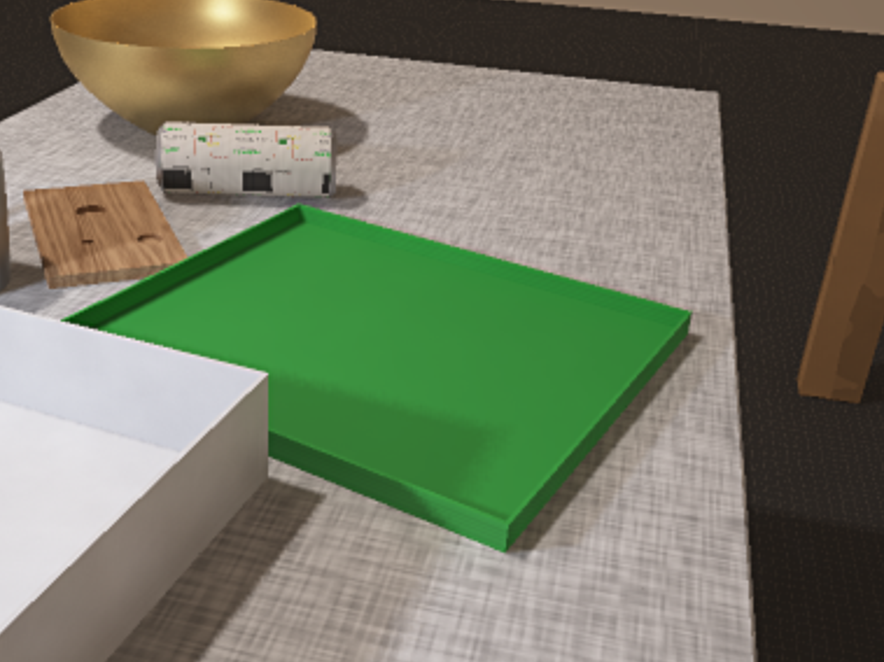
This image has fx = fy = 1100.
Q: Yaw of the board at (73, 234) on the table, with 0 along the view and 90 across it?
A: 26°.
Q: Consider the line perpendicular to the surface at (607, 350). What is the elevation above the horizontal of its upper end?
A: 90°.
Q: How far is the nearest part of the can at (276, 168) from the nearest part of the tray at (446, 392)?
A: 3.3 centimetres.
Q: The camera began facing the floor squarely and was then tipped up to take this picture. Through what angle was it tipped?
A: 63°.
